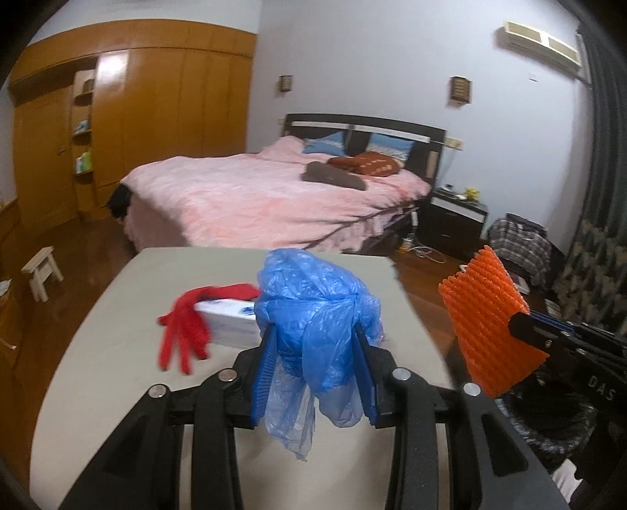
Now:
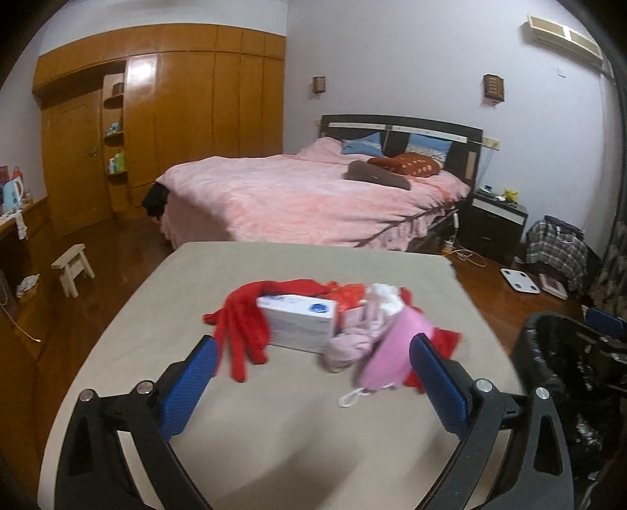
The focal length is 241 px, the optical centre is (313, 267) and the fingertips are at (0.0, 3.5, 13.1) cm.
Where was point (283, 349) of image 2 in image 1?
[222, 347]
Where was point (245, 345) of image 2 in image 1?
[190, 344]
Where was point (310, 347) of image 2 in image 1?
[245, 345]
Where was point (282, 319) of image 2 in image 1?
[217, 321]
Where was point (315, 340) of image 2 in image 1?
[248, 339]
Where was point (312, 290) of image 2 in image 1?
[248, 294]
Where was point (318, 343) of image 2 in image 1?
[251, 341]
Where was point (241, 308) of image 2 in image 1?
[185, 312]
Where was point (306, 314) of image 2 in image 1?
[237, 316]
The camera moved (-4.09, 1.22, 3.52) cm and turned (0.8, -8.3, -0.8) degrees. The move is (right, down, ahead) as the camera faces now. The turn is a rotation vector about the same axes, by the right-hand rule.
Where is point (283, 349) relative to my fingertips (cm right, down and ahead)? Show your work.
Same point in image 1: (222, 347)
Lens distortion: too large to triangulate
Depth ≈ 25.9 cm
Right of the camera ≈ -3.4 cm
Down from the camera ≈ 9.3 cm
From the fingertips = (right, down, depth) - fingertips = (-3.4, 9.3, 25.9) - (0.0, 3.5, 13.1) = (-3.4, 5.8, 12.8) cm
Between the fingers? no
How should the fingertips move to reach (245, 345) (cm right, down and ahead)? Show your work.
Same point in image 1: (190, 344)
Lens distortion: too large to triangulate
Depth ≈ 23.1 cm
Right of the camera ≈ -7.0 cm
Down from the camera ≈ 8.0 cm
From the fingertips = (right, down, depth) - fingertips = (-7.0, 8.0, 23.1) - (0.0, 3.5, 13.1) = (-7.0, 4.5, 10.0) cm
Between the fingers? no
